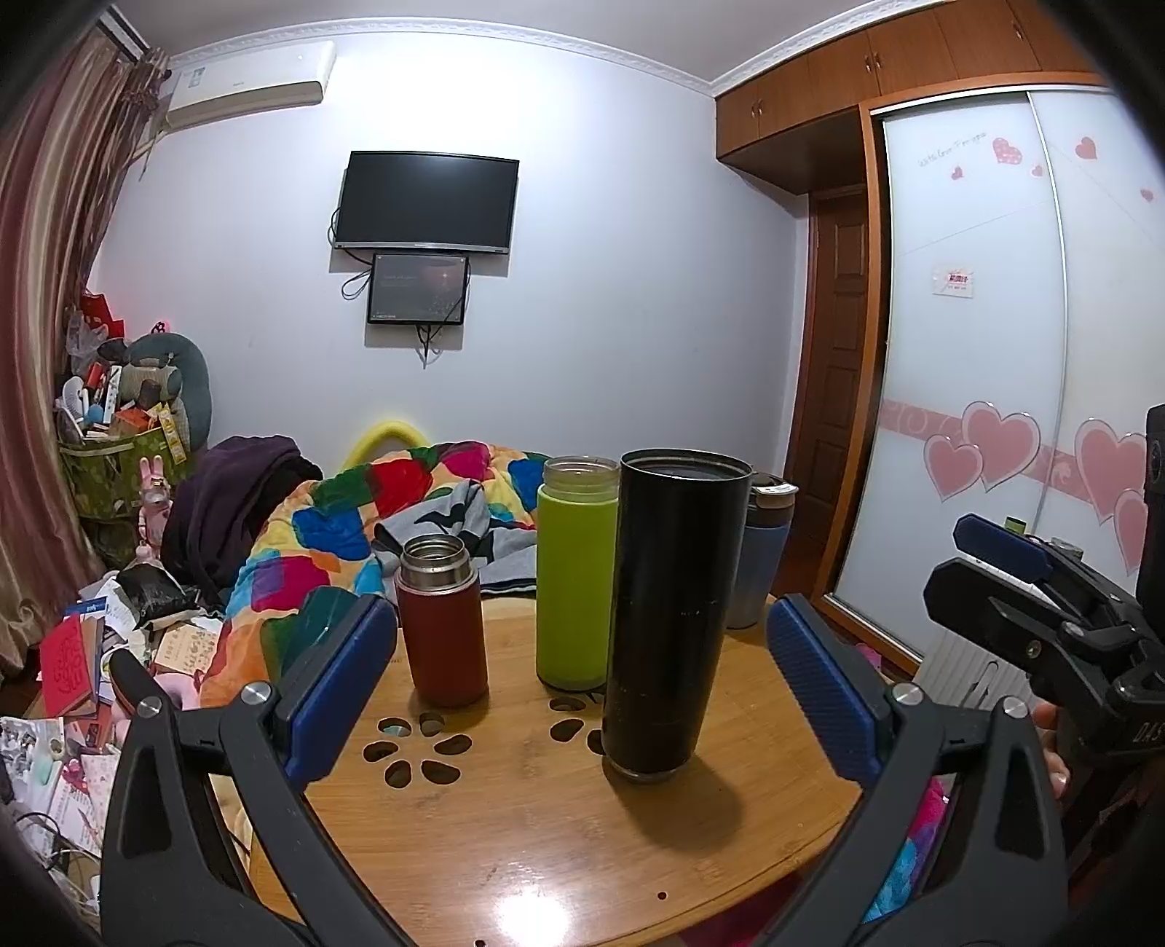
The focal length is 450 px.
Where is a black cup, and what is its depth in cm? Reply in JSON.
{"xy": [673, 613], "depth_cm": 19.6}
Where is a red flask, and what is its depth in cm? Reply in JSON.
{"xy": [443, 620], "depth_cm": 27.5}
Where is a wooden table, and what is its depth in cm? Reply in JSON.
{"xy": [510, 838], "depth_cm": 19.0}
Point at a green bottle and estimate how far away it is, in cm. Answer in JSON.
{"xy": [575, 576], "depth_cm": 30.4}
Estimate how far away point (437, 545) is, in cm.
29.5
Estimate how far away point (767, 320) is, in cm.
233.3
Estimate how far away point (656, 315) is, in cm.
207.6
